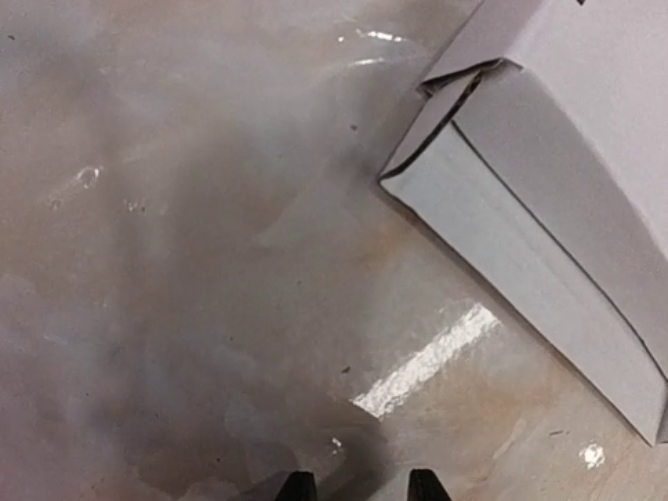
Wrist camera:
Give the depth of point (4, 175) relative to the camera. 7.5 cm.
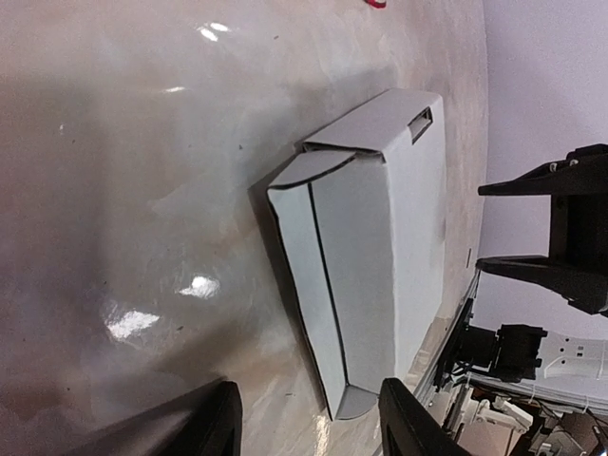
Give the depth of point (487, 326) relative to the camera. 67.3 cm.
